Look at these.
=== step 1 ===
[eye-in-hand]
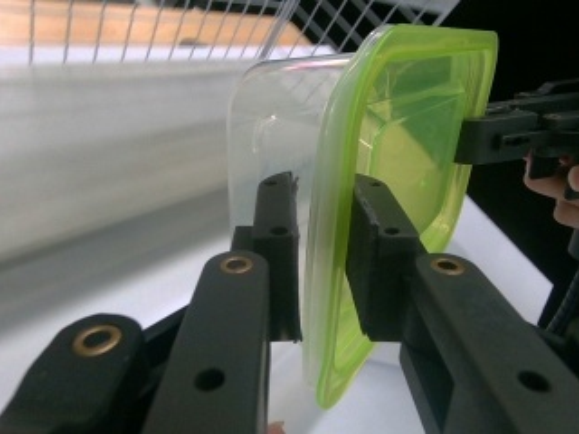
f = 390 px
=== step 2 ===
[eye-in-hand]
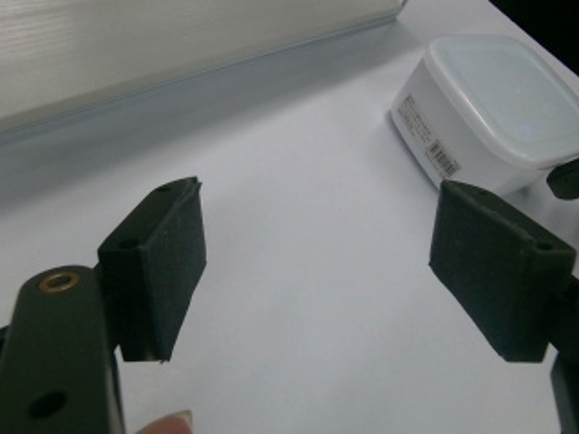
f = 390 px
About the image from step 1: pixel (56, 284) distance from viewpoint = 23.9 cm
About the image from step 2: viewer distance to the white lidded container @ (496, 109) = 24.5 cm
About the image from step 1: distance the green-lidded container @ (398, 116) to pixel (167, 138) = 22.1 cm
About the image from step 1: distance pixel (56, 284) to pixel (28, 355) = 4.3 cm
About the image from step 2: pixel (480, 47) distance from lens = 28.0 cm
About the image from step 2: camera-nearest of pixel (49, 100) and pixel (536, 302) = Pixel (536, 302)
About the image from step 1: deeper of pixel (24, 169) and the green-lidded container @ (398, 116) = Pixel (24, 169)
